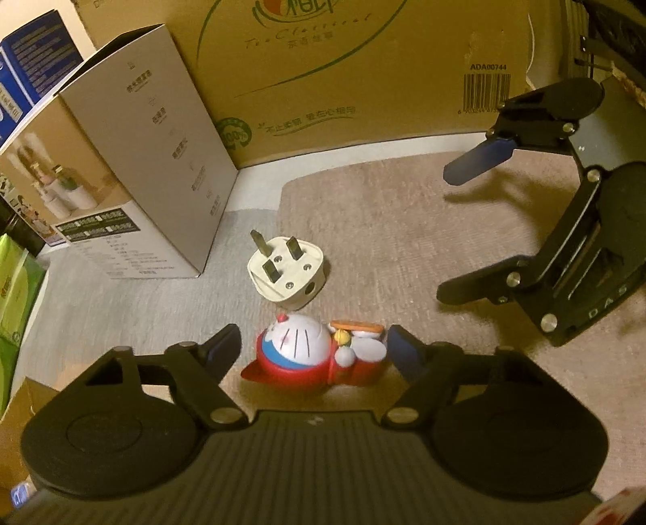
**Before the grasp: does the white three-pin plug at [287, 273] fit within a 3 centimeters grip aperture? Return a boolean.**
false

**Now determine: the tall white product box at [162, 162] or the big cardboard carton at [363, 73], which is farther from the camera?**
big cardboard carton

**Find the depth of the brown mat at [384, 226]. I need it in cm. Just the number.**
22.2

